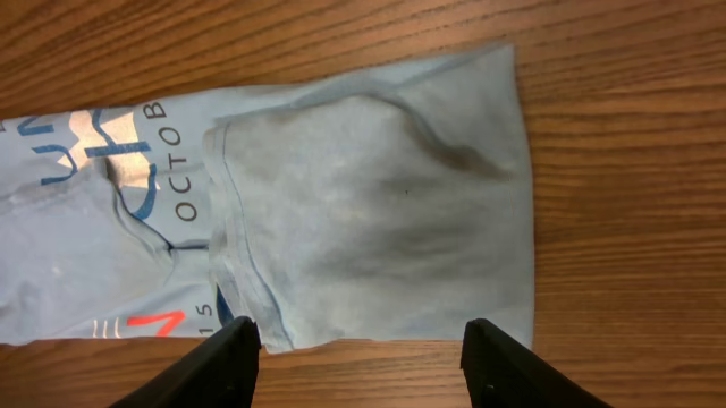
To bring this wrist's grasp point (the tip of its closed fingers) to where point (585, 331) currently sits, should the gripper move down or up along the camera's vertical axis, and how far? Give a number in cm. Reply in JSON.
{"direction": "down", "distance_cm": 4.5}

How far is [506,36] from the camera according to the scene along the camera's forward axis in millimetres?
188

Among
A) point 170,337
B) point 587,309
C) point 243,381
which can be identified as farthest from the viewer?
point 170,337

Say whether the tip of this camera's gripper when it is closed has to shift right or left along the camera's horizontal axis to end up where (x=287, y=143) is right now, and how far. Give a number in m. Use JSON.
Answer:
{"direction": "left", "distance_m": 0.043}

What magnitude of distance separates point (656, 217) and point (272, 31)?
9.38 inches

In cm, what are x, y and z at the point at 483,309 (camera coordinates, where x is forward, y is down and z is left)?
(23.0, 6.7, -7.8)

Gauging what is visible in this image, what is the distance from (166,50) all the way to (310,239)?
15.2cm

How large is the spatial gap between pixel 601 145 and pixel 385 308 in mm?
155

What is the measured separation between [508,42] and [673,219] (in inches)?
5.11

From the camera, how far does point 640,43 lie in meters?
0.176

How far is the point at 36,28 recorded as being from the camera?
0.817 feet

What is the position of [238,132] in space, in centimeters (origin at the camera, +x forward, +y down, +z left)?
(22.5, -4.3, 7.4)

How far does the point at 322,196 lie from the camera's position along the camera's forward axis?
0.725 ft

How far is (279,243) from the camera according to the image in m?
0.236

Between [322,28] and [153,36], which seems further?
[153,36]

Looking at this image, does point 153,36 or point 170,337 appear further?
point 170,337

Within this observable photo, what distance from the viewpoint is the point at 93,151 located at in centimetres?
26.0

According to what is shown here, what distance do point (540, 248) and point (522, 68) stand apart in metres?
0.103

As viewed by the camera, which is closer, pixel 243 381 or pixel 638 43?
pixel 243 381

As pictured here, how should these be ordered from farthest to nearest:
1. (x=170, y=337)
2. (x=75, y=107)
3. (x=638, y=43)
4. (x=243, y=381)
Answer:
(x=170, y=337)
(x=75, y=107)
(x=638, y=43)
(x=243, y=381)

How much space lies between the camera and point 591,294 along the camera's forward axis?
0.218m

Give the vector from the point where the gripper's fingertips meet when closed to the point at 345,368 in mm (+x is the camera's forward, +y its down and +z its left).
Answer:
(182, 91, 11)

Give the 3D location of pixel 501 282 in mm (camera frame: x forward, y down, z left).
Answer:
(225, 49, -87)

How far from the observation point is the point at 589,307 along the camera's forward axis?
0.221m

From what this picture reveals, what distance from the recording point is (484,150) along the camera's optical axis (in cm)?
20.7

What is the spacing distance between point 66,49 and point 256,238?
0.186m

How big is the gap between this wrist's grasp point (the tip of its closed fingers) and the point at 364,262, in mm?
135
